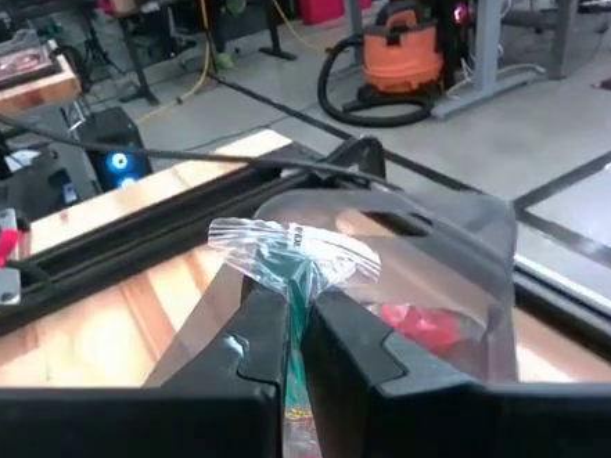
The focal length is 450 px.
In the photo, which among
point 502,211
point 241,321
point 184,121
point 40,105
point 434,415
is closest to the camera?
point 434,415

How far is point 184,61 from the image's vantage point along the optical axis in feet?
13.198

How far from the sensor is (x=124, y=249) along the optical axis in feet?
1.229

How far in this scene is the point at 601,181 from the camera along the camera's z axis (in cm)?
182.2

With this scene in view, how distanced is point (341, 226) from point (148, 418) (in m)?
0.248

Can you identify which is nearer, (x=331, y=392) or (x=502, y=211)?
(x=331, y=392)

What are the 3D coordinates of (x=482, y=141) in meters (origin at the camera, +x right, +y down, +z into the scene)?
(0.838, -0.418, 2.233)

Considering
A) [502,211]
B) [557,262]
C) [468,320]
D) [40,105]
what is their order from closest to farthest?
[502,211] → [468,320] → [40,105] → [557,262]

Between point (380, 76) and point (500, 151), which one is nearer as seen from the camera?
point (500, 151)

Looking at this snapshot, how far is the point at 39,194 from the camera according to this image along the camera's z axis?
1952mm

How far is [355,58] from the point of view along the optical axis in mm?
3294

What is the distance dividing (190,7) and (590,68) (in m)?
2.918

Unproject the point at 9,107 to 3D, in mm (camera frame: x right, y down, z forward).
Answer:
(-793, -326, 1113)

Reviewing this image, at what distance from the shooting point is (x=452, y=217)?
0.832 ft

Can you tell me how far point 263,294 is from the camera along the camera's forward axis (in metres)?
0.092

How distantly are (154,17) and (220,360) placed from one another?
14.388 feet

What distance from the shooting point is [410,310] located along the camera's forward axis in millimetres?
269

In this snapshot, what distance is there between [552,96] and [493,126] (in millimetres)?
468

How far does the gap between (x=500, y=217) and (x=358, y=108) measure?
103.43 inches

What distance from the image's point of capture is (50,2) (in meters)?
3.425

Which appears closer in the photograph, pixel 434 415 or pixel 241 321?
pixel 434 415

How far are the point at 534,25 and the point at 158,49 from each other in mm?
2964

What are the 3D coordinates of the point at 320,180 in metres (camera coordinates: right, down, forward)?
(0.013, -0.045, 0.418)
